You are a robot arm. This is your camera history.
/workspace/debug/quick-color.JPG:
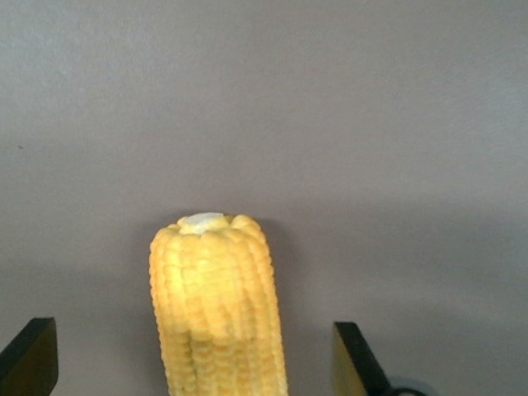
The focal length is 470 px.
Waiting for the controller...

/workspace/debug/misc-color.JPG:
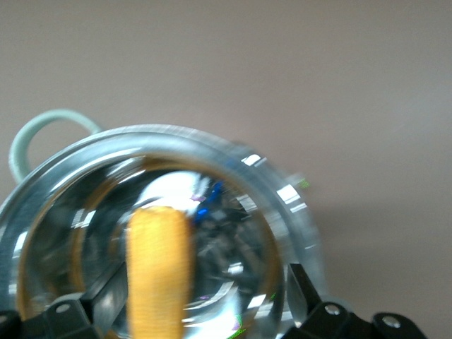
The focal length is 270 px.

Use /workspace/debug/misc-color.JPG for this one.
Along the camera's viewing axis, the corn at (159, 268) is 21.4 cm out.
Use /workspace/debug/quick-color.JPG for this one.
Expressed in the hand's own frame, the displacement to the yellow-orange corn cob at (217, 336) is 0.6 cm to the right, 0.9 cm down and 1.4 cm forward.
